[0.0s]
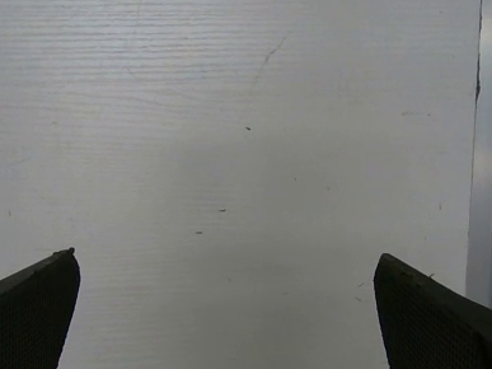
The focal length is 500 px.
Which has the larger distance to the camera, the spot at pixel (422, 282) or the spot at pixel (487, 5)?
the spot at pixel (487, 5)
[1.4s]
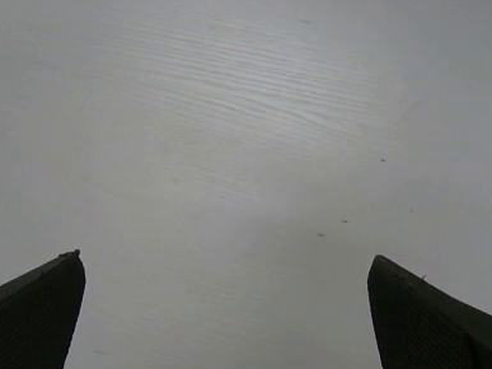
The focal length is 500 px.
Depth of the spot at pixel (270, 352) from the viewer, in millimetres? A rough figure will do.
403 mm
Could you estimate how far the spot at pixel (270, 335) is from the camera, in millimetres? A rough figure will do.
403 mm
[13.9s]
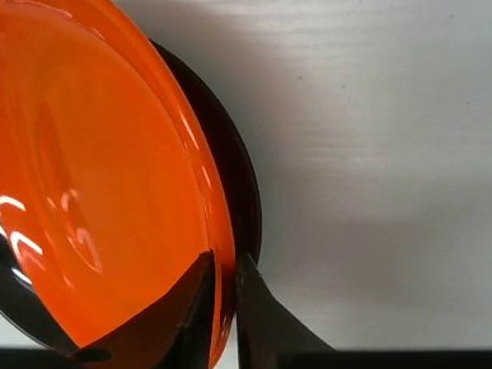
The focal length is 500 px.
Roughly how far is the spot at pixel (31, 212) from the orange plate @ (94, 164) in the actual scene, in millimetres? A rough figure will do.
38 mm
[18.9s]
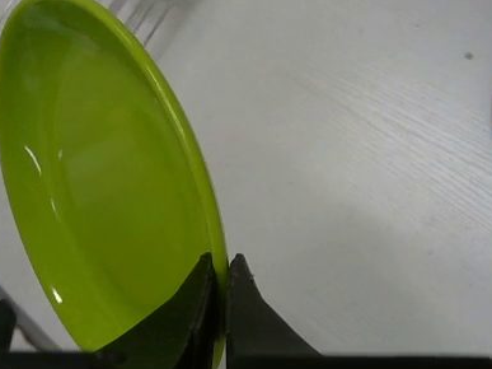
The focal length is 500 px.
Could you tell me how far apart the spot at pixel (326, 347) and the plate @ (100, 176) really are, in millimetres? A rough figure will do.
313 mm
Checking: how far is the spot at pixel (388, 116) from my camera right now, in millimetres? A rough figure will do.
466 mm
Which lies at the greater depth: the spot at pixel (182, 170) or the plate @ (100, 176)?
the plate @ (100, 176)
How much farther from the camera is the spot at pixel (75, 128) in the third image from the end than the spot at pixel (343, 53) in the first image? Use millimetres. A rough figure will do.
91 mm
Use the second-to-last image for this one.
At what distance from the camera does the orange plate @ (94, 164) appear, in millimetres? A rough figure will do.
196 mm
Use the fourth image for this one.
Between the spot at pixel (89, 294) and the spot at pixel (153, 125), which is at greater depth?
the spot at pixel (89, 294)
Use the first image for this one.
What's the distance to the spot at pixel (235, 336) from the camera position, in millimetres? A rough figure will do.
348 mm
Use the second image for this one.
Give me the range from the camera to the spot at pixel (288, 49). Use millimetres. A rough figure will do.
410 mm
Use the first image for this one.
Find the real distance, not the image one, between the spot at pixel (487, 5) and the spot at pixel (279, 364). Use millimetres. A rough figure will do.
289 mm
